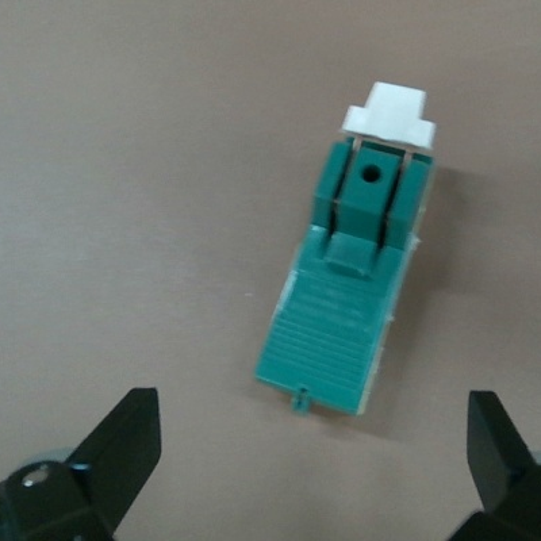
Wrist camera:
Work out how far the load switch is from the camera's viewpoint.
1: 10 cm 2: 21 cm
-> 2
The load switch width?
1: 5 cm 2: 7 cm
-> 1
How long is the load switch, as best you can tell?
1: 7 cm 2: 14 cm 3: 4 cm
-> 2
